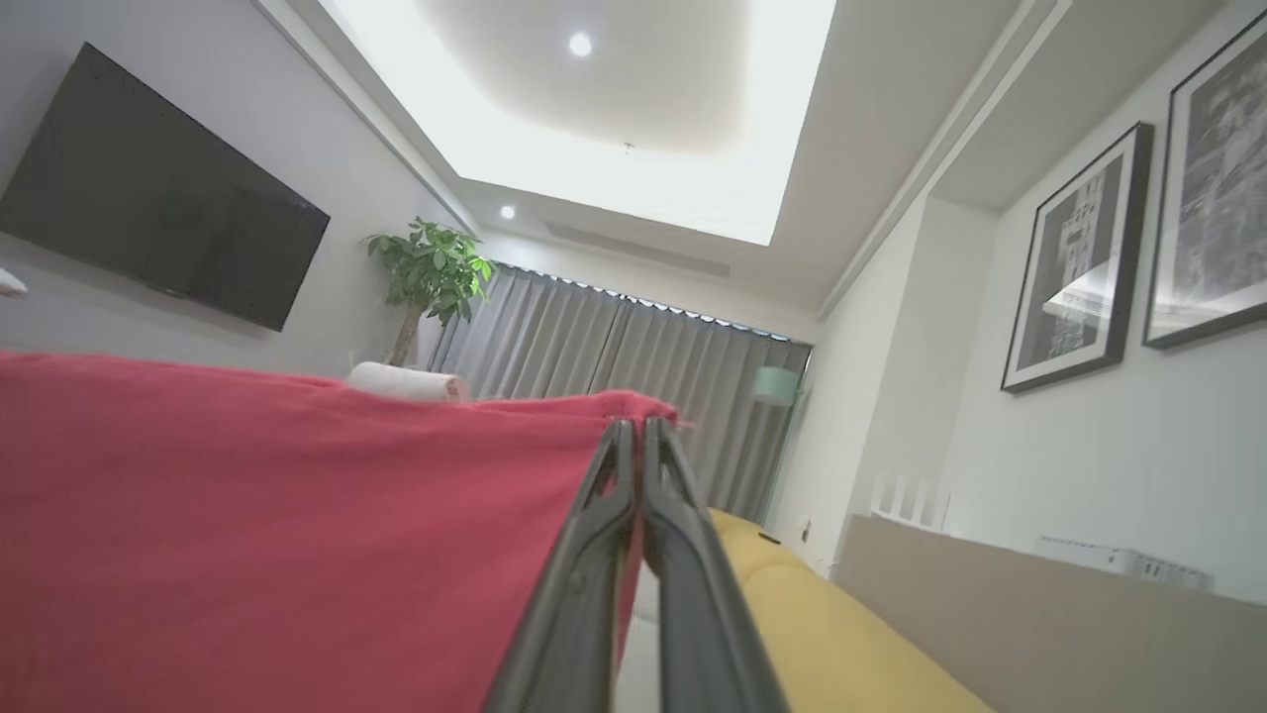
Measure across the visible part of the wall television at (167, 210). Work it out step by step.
Actual span ≈ 69.9 cm
Edge pixels: (131, 279), (211, 131)
Span in pixels = √((211 - 131)² + (279 - 131)²) = 168 px
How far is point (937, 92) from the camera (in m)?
1.653
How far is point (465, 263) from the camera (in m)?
3.351
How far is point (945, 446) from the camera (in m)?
1.661
